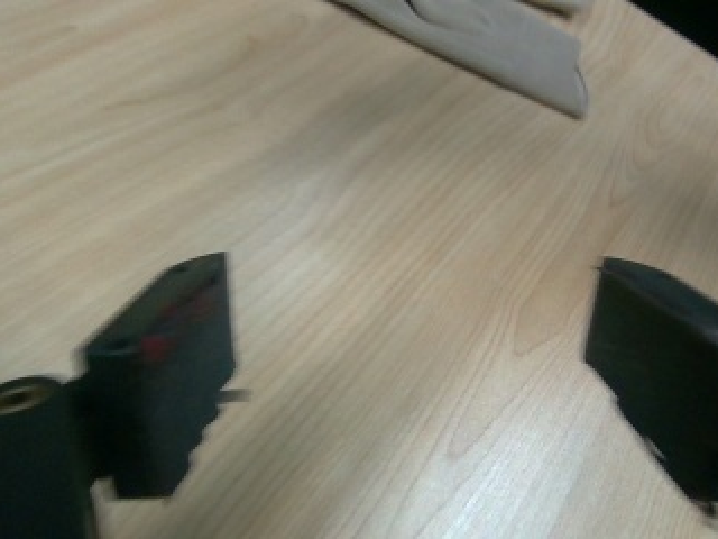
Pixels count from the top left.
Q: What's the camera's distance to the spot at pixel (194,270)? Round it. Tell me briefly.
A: The camera sees the spot at pixel (194,270) at a depth of 3 inches.
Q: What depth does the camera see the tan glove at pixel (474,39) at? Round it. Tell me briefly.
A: The range from the camera to the tan glove at pixel (474,39) is 13 inches.
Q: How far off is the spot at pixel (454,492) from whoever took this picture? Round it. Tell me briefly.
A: Seen from the camera, the spot at pixel (454,492) lies at a depth of 7 inches.
